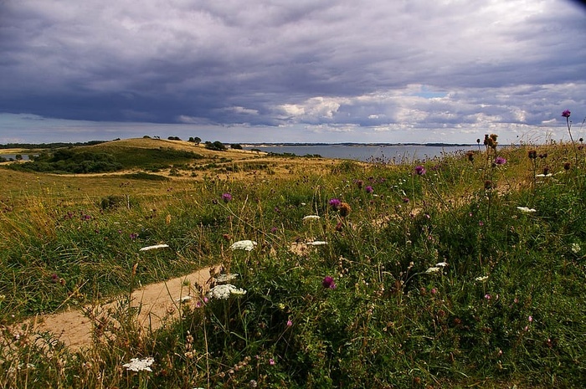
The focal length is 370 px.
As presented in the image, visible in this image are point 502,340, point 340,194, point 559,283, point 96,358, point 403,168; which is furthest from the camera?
point 403,168

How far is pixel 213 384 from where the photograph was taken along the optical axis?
214 centimetres

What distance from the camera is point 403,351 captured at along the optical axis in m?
2.33

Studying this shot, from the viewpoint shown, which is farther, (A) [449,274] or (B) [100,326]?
(A) [449,274]

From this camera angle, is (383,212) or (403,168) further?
(403,168)

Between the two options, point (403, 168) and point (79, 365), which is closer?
point (79, 365)

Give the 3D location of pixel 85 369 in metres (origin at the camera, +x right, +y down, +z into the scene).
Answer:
(-1.15, 0.97, 2.04)

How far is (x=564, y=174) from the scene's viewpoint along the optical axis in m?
5.50

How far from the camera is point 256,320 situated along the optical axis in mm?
2457

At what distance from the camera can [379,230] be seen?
4137 mm

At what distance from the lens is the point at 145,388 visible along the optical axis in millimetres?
1952

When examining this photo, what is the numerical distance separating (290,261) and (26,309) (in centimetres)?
305

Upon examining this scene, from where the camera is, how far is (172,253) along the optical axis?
520 cm

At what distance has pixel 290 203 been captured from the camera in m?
7.22

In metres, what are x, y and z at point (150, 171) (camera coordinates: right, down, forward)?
(-15.51, -2.55, 40.12)

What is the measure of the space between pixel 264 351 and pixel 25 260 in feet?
13.2

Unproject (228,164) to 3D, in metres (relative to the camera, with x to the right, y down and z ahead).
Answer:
(-6.55, -3.04, 37.31)

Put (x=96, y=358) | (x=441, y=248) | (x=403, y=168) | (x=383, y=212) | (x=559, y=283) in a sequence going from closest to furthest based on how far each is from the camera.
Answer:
(x=96, y=358), (x=559, y=283), (x=441, y=248), (x=383, y=212), (x=403, y=168)

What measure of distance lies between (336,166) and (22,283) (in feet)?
31.5

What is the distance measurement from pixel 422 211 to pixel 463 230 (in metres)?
0.68

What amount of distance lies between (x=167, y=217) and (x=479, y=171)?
275 inches

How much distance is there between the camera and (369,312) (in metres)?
2.30

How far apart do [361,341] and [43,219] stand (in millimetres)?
5227
